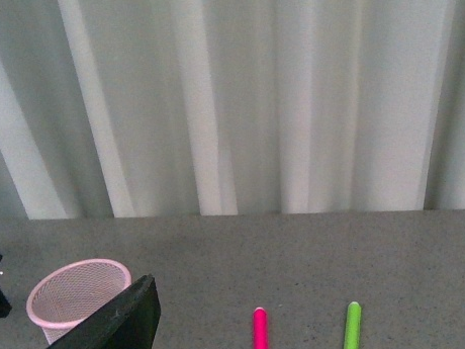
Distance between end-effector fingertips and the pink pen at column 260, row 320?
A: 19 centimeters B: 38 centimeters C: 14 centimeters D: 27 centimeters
B
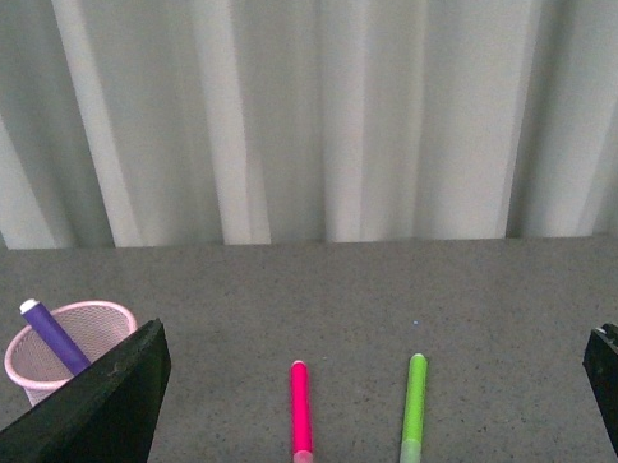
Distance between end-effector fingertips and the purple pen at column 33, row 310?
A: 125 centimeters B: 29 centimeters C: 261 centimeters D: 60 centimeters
B
